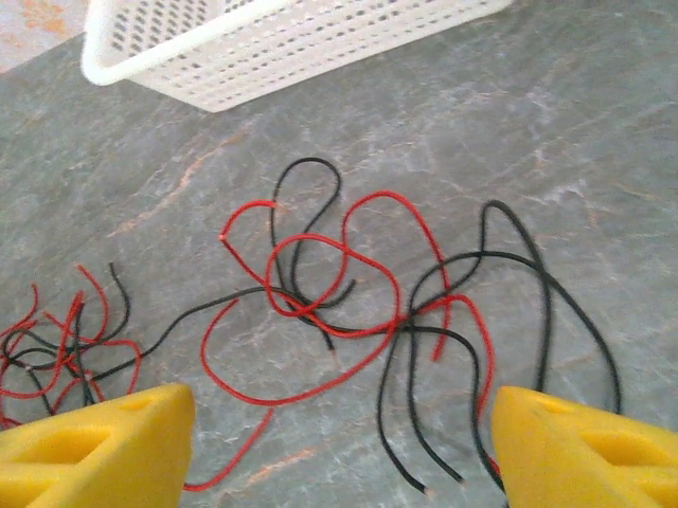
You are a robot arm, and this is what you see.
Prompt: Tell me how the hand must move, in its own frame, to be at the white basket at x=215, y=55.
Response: It's 0.090 m to the left, 0.069 m up and 0.250 m forward in the gripper's frame.

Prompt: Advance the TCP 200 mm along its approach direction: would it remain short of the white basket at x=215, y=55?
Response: yep

